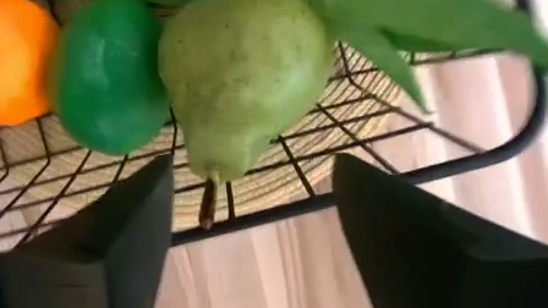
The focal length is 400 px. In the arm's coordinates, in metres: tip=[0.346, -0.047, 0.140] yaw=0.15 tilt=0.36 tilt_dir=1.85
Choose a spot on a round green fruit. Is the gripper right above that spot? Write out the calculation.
Round green fruit: at (108, 71)
Going straight down, the gripper lands at: (255, 151)
Offset right in the picture ≈ -0.065 m
Offset up in the picture ≈ 0.031 m
Picture right, in the arm's axes = (cos(yaw), sin(yaw)) = (cos(0.15), sin(0.15)) = (0.989, 0.149)
Picture up, in the arm's axes = (-sin(yaw), cos(yaw)) = (-0.149, 0.989)
Move = offset right × picture right + offset up × picture up = -0.065 × (0.989, 0.149) + 0.031 × (-0.149, 0.989) = (-0.069, 0.021) m
New position = tip + move = (0.346, -0.047) + (-0.069, 0.021) = (0.277, -0.026) m
Distance to move = √((-0.069)² + 0.021²) = 0.072 m
Lined up (within 0.02 m)? 0.072 ≥ 0.02, so no
